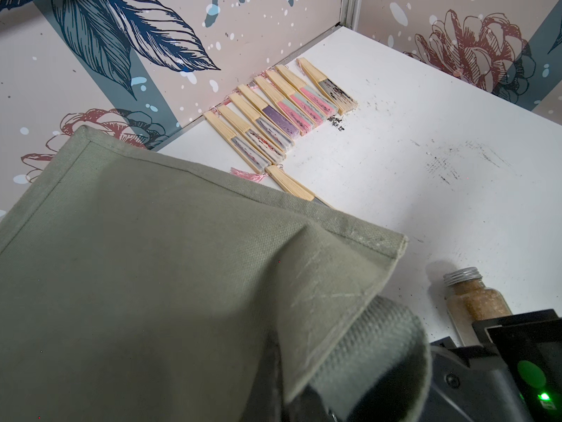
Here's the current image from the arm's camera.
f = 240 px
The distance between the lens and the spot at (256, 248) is 12 centimeters.
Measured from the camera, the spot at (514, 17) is 45 centimeters away.
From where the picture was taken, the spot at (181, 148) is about 49 centimeters away.
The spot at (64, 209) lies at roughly 18 centimeters from the camera.
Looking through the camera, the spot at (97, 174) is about 19 centimeters away.
